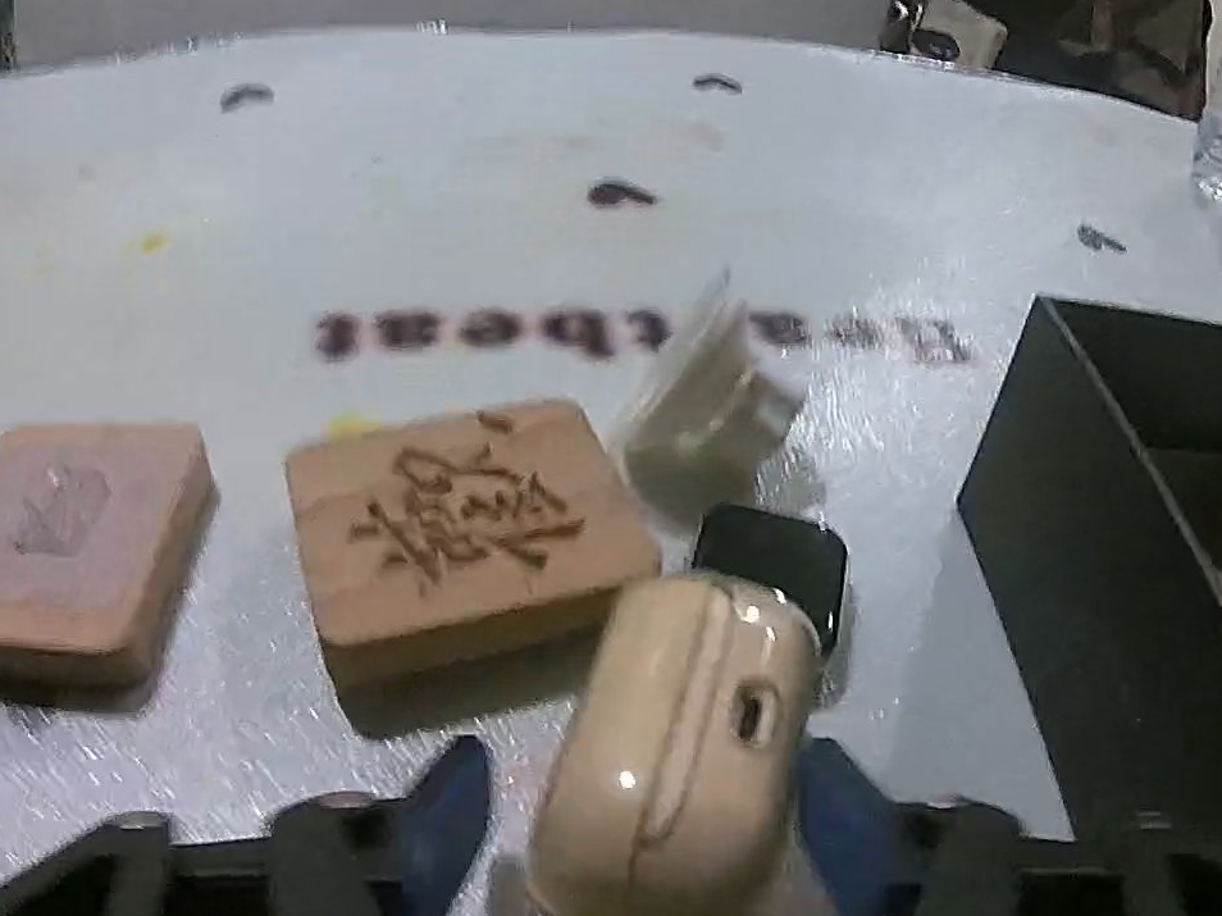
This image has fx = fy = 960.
Q: A tool is carried from the pink-topped wooden block at x=59, y=556 straight over to the carved wooden block at x=469, y=542. Does it head left or right in the picture?
A: Right
Q: If you guide a person sharing the camera's view toward the pink-topped wooden block at x=59, y=556 by clock directions, with 12 straight ahead, is it closer to 9 o'clock or 3 o'clock?
A: 9 o'clock
